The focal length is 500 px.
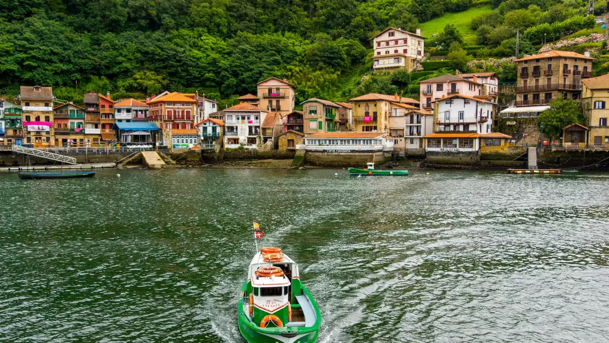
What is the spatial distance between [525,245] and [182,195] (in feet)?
107

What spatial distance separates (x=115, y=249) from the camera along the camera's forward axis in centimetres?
2867

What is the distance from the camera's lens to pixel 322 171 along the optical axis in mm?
75688

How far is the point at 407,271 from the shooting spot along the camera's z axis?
80.9 feet

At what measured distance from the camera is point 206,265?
25766mm

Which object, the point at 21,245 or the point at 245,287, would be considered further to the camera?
the point at 21,245

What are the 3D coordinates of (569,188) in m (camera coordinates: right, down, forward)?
(28.06, 1.84, 52.50)

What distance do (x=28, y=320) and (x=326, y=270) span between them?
13032 mm

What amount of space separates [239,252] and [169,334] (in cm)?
1078

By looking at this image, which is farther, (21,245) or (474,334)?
(21,245)

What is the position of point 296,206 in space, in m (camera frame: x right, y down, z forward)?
(-0.72, 3.05, 42.62)

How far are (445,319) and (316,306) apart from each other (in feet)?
16.9

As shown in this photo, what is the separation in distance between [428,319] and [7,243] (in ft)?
82.9

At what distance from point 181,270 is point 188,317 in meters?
5.84

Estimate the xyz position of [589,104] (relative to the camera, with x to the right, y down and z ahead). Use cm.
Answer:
(4271, -1008, 7419)

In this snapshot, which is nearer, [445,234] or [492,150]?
[445,234]

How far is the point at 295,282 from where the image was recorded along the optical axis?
64.2 ft

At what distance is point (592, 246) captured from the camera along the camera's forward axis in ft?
96.0

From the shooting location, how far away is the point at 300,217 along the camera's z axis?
38.0 metres

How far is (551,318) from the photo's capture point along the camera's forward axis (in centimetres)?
1922

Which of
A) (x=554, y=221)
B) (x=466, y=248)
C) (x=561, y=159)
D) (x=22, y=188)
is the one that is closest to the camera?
(x=466, y=248)

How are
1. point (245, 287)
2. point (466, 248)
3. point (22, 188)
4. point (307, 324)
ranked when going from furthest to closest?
point (22, 188) > point (466, 248) > point (245, 287) > point (307, 324)

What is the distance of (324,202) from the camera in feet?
147
